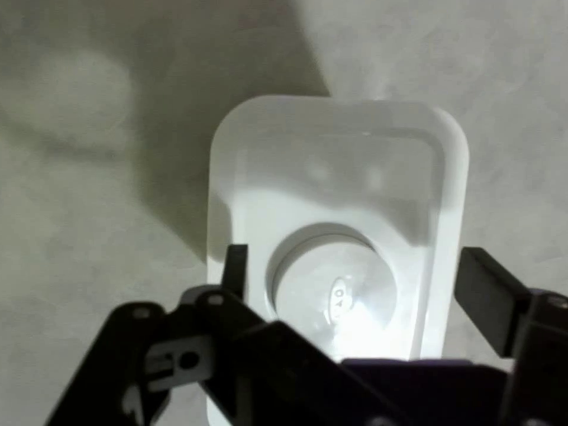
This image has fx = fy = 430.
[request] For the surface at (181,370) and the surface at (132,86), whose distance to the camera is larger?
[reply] surface at (132,86)
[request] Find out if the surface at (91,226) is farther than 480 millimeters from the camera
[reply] No
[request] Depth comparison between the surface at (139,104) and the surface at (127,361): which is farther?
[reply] surface at (139,104)
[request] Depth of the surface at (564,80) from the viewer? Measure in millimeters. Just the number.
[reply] 346
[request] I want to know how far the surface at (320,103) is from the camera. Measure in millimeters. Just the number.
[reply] 164
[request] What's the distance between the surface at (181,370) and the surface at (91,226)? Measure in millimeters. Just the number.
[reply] 253
